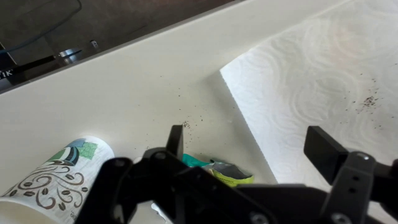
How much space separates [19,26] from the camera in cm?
109.1

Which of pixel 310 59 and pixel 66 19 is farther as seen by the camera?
pixel 66 19

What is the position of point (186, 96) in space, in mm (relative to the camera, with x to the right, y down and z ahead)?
(-15, -18, 250)

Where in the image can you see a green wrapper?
[234,180]

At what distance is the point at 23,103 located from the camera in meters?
0.289

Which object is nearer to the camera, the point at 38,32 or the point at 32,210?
the point at 32,210

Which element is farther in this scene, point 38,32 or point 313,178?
point 38,32

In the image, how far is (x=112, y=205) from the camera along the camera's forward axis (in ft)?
0.270

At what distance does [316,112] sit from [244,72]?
88 mm

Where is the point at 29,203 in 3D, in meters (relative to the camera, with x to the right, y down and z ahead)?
(-0.148, 0.078, 0.197)

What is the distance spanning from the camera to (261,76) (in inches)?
8.79

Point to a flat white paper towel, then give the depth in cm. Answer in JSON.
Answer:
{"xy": [311, 93], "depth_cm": 22.7}

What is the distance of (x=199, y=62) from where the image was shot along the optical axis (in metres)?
0.228

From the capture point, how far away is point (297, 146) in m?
0.258

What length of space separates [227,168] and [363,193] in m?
0.210

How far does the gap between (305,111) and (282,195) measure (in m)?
0.169

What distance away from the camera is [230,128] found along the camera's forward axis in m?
0.261

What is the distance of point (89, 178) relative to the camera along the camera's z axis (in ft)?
0.825

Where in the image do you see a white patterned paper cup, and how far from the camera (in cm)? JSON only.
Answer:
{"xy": [62, 174], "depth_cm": 23.4}

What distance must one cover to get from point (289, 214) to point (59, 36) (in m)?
1.288
